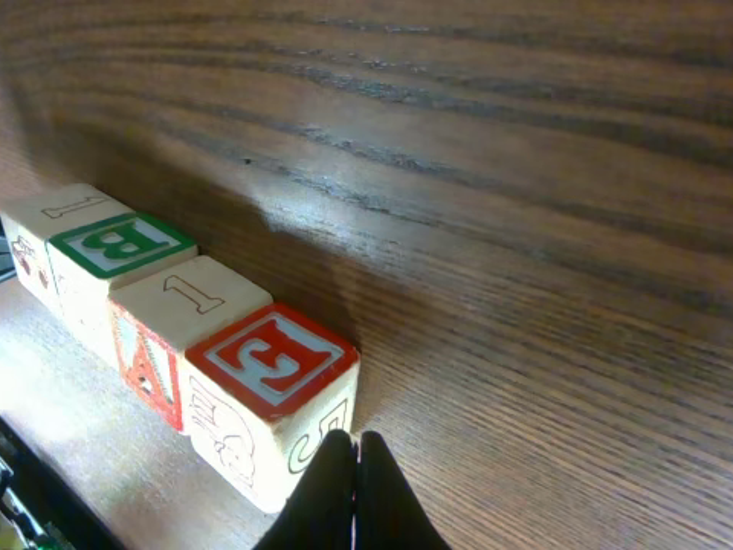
### Let me know the depth of point (642,231). I need it in centimeters. No need to be exact.
7 centimeters

### Depth of point (19,512) from the viewer (centimeters)? No need to be exact.
41 centimeters

### Give me the range from the camera to point (498,312). I need it in centimeters. No need to be exact.
9 centimeters

